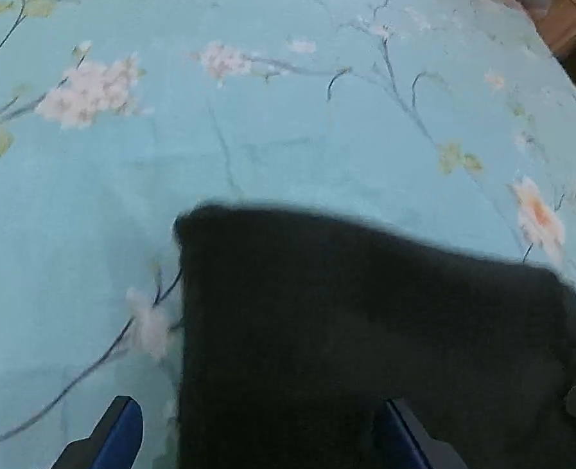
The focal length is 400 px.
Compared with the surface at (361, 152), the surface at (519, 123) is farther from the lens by 170 mm.
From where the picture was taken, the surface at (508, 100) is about 457 mm away.
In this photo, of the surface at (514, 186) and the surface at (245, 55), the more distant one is the surface at (514, 186).
